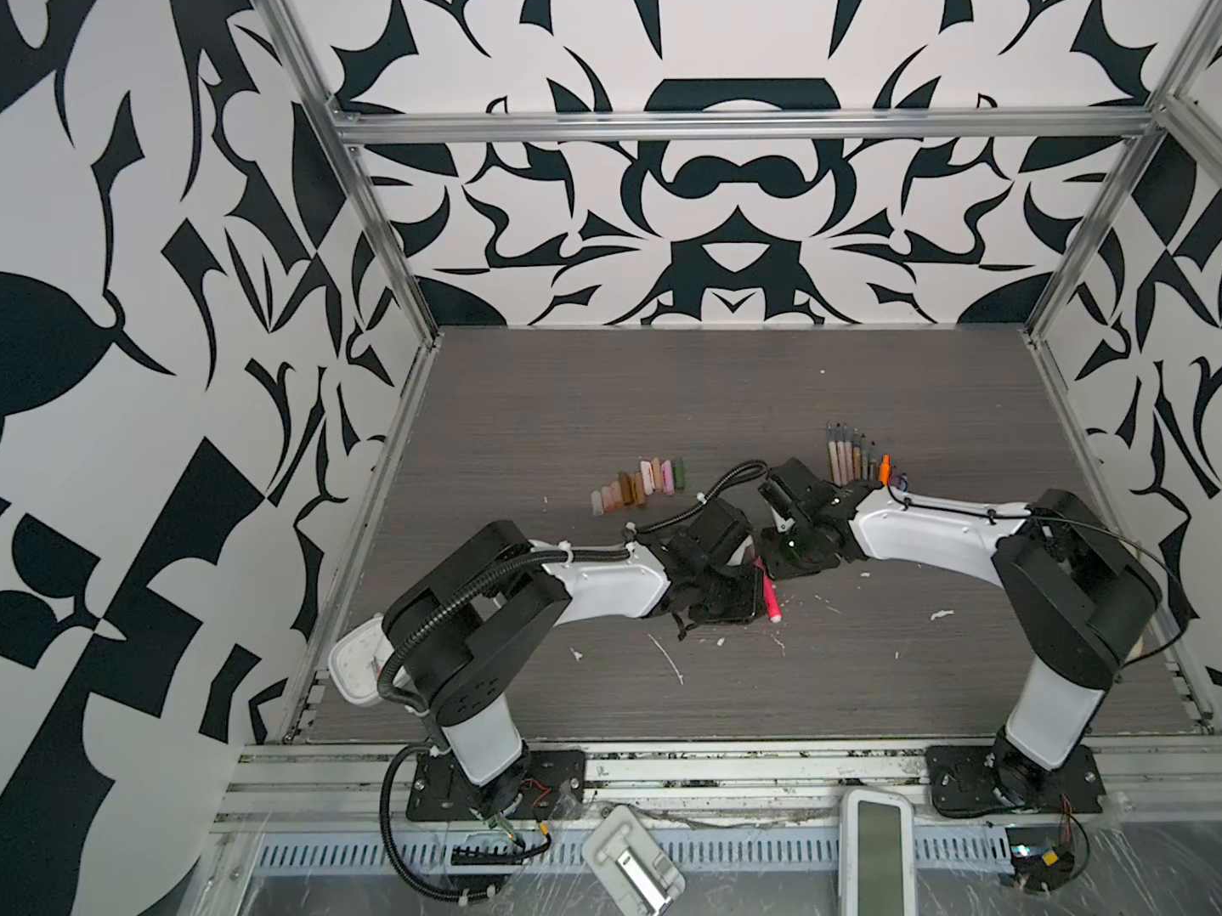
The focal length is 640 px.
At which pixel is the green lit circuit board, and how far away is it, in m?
(1042, 859), 0.711 m
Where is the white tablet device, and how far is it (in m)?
(878, 828), 0.688 m
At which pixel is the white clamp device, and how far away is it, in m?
(619, 840), 0.699 m
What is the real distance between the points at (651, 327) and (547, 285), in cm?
21.3
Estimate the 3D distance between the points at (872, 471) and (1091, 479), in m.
0.388
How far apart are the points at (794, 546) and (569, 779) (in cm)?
37.6
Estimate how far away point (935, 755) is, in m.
0.767
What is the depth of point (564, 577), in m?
0.509
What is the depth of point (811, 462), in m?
1.041
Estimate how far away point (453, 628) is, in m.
0.471
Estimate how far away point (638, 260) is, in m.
1.159
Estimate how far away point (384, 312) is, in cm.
114.3
